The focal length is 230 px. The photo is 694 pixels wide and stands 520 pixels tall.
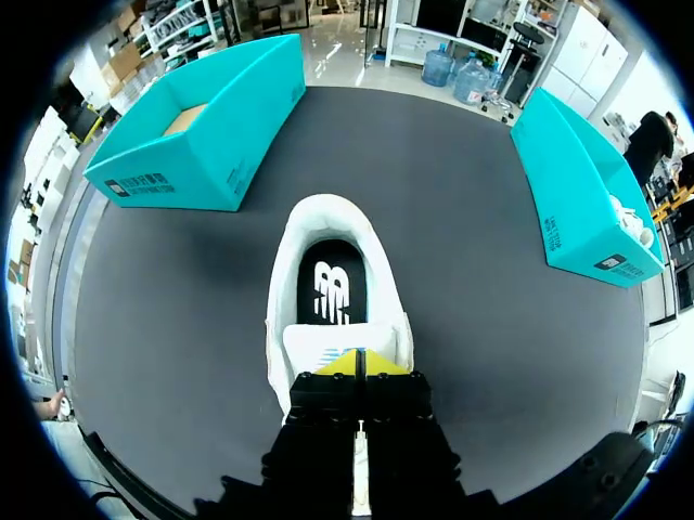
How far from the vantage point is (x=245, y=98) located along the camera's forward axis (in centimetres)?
18.4

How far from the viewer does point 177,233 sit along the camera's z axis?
9.61 inches

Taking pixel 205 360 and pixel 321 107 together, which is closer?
pixel 205 360

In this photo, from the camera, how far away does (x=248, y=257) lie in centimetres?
23.7

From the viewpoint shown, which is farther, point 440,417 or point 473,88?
point 473,88

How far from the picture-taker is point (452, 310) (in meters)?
0.229

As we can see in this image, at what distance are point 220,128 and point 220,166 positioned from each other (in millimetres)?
43

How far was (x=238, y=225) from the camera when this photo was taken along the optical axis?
249 millimetres

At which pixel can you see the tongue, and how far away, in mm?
(334, 345), 125 mm

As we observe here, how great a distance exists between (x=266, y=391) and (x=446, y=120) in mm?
485

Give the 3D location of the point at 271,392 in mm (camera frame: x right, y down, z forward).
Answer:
(-92, 129, 194)

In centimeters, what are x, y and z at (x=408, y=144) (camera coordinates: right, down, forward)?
(6.9, -18.2, 30.0)

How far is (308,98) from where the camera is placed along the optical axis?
0.337 m

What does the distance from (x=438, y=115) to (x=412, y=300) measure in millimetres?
341

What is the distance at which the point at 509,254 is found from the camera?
253 mm

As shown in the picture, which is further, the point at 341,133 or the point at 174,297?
the point at 341,133

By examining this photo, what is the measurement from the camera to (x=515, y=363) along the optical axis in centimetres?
21.0

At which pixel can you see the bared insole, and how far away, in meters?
(331, 286), 0.190 meters

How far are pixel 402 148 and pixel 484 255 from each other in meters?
0.187
